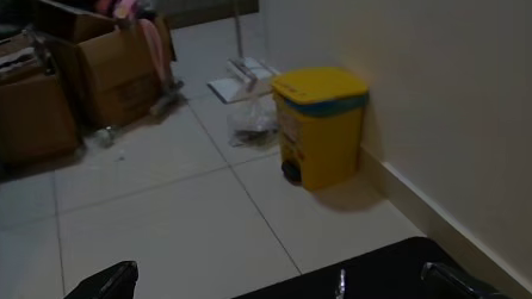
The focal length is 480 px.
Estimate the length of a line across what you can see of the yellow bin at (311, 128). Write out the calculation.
Physical size ≈ 22.5 cm
Edge pixels: (279, 133), (362, 122)
Apparent size = √((362 - 279)² + (133 - 122)²) = 84 px
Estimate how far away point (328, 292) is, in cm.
102.9
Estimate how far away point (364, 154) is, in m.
1.318
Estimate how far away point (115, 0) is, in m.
1.669
